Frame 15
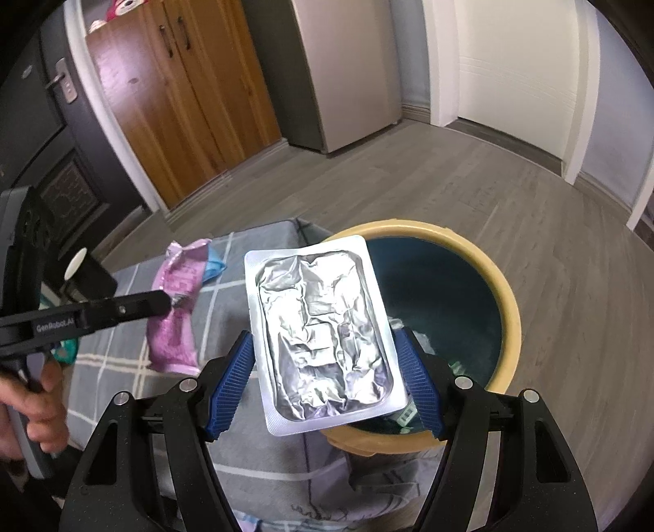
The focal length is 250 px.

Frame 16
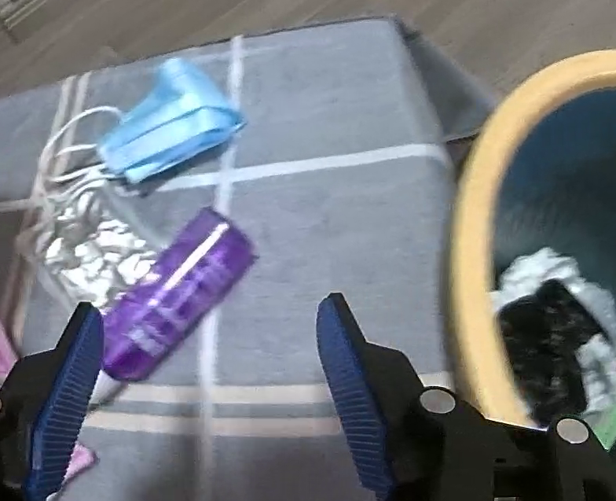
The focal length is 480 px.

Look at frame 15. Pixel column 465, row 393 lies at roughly 6 cm from the camera.
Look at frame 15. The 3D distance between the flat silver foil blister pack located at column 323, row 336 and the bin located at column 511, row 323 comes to 20 cm.
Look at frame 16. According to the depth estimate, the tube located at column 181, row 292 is 21 cm from the camera.
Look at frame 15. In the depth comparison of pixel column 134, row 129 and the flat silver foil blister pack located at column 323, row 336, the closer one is the flat silver foil blister pack located at column 323, row 336.
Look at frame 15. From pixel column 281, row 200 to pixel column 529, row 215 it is 85 cm.
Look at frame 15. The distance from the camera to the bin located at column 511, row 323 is 19 cm.
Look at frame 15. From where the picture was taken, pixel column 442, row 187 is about 75 cm away.
